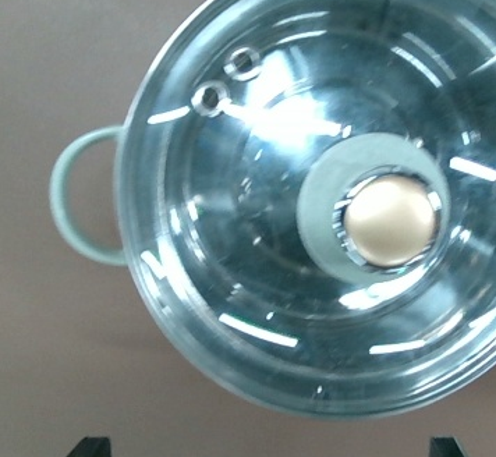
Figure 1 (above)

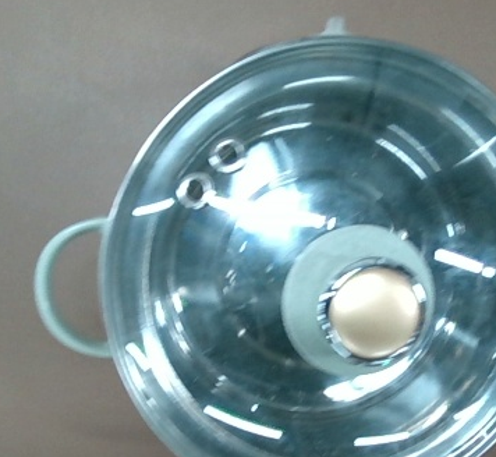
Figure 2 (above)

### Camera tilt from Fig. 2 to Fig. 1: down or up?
Down

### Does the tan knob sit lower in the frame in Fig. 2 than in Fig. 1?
Yes

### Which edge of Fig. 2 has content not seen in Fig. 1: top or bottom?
Top

